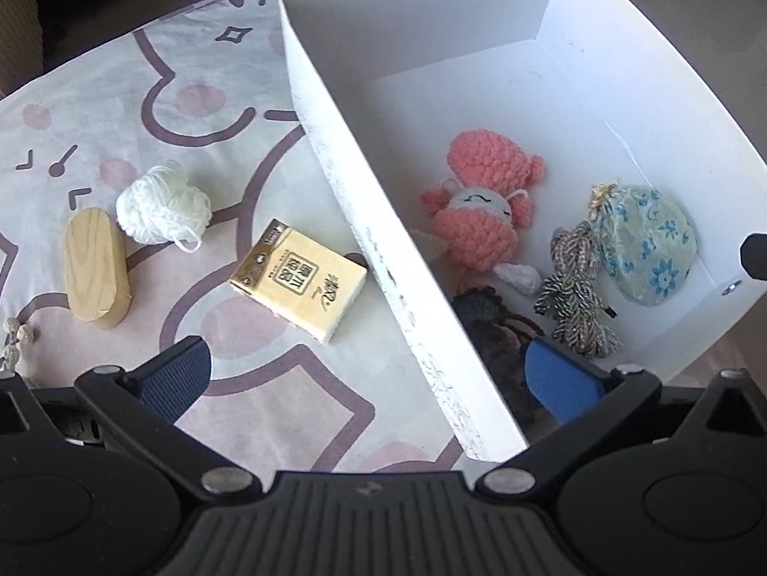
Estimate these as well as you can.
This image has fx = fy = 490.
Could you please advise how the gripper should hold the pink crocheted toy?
Gently, around its soft body
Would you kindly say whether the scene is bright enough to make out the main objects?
Yes, the scene is bright enough to see the main objects clearly.
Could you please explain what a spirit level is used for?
A spirit level is used to check whether a surface is perfectly horizontal or vertical.
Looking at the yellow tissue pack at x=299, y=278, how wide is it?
73 mm
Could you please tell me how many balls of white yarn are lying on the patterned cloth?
There is one ball of white yarn on the cloth.
